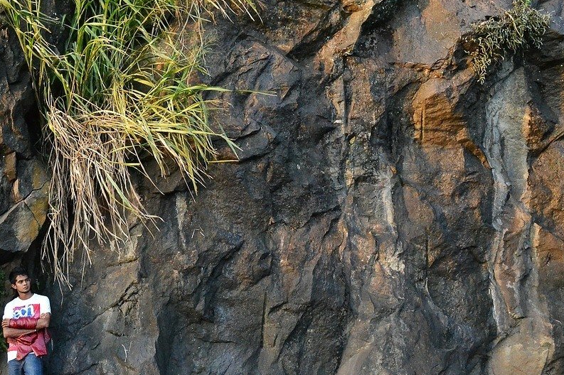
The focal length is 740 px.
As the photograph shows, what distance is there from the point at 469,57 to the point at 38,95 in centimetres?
361

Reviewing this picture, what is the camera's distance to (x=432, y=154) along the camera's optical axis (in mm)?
6445

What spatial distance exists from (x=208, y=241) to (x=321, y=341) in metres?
1.21

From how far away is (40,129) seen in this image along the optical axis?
5.87 m

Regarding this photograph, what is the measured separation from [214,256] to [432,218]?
74.1 inches

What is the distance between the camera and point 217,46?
6.20 m

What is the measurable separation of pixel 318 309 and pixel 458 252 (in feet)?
4.39

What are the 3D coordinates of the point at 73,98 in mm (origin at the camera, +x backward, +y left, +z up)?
(-5758, 1631, 699)

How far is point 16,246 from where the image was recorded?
5.48 metres

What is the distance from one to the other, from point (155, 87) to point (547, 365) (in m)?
3.94

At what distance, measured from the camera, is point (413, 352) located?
19.5 feet

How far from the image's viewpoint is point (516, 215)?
651 centimetres

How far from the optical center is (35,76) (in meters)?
5.76

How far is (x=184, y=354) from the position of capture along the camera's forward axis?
5.70m

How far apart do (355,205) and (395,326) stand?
3.42 feet

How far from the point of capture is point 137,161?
18.9ft

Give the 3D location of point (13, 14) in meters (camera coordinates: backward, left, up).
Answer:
(-5.51, 2.01, 1.30)

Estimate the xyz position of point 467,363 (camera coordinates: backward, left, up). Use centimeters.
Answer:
(-616, -152, -145)
